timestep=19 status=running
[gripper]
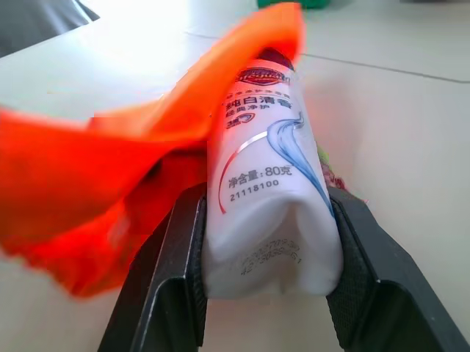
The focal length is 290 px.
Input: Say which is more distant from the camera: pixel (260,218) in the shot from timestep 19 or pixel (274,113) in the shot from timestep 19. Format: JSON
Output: {"estimate": "pixel (274,113) in the shot from timestep 19"}
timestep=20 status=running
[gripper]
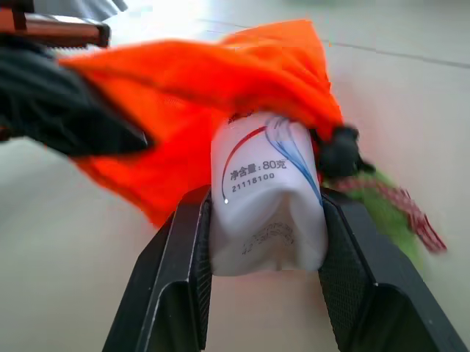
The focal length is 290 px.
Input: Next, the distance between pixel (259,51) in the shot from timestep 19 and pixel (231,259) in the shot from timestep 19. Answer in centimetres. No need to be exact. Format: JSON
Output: {"estimate_cm": 9}
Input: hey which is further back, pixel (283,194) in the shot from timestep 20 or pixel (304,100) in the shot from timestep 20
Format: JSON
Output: {"estimate": "pixel (304,100) in the shot from timestep 20"}
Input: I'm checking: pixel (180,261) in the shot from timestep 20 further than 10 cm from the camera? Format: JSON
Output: {"estimate": false}
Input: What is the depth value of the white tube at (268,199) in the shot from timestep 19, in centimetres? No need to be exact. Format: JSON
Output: {"estimate_cm": 6}
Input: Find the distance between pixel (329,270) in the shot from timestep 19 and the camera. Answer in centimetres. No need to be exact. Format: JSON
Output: {"estimate_cm": 7}
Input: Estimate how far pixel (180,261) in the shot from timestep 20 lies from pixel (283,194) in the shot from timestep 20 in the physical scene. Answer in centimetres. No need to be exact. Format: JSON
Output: {"estimate_cm": 3}
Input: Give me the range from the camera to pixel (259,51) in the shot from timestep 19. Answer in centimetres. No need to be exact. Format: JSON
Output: {"estimate_cm": 11}
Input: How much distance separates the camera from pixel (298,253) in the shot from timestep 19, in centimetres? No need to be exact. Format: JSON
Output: {"estimate_cm": 7}
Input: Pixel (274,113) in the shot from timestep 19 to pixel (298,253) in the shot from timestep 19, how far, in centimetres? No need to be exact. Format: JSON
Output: {"estimate_cm": 4}
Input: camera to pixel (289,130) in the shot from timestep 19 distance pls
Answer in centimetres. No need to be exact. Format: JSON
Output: {"estimate_cm": 8}
